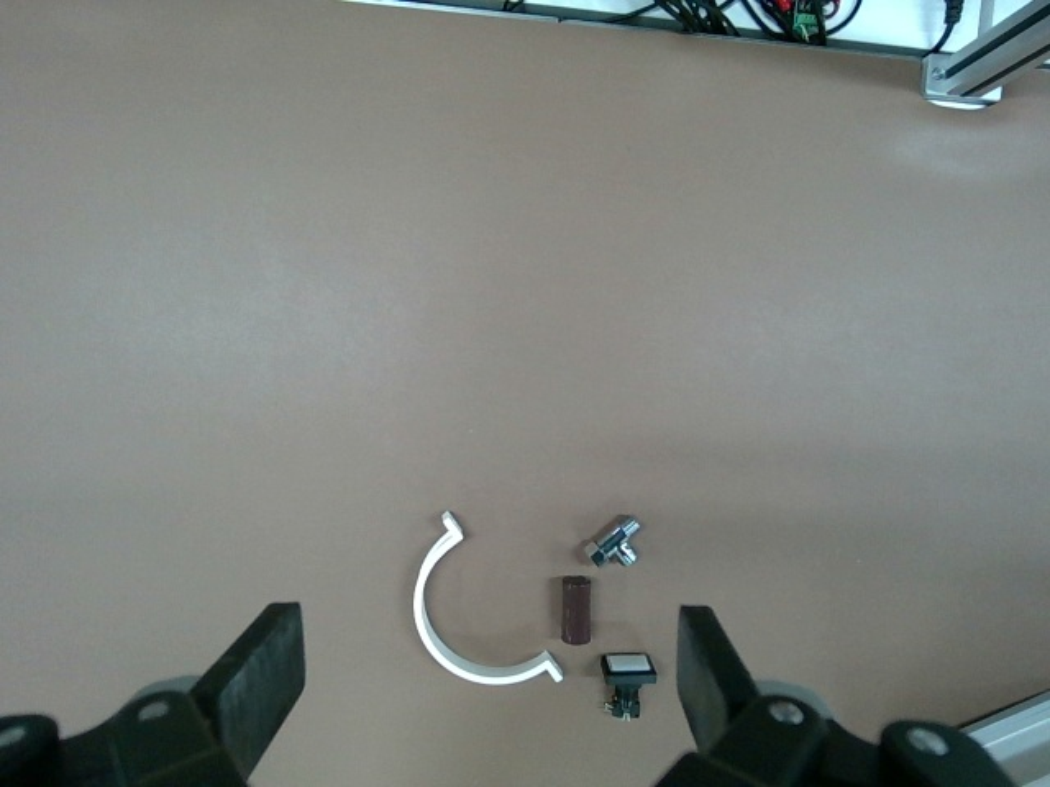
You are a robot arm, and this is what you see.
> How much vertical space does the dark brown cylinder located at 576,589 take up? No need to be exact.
I'd say 2 cm.
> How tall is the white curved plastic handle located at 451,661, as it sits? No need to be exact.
It's 2 cm tall.
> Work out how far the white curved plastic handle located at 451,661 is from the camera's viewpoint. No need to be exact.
It's roughly 62 cm from the lens.
